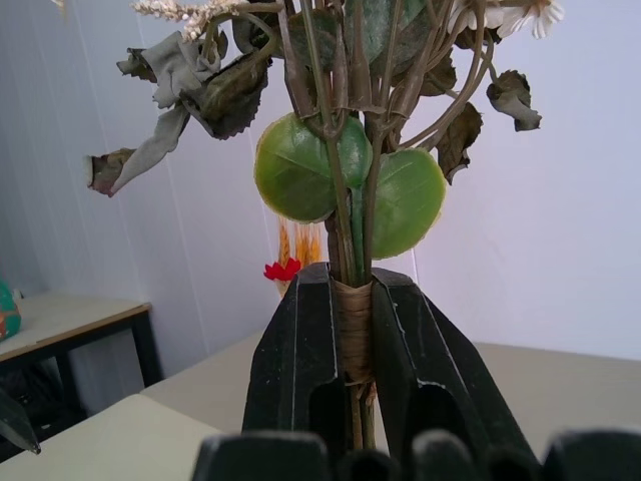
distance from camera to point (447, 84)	10 centimetres
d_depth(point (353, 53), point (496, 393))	2 centimetres
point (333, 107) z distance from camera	9 centimetres
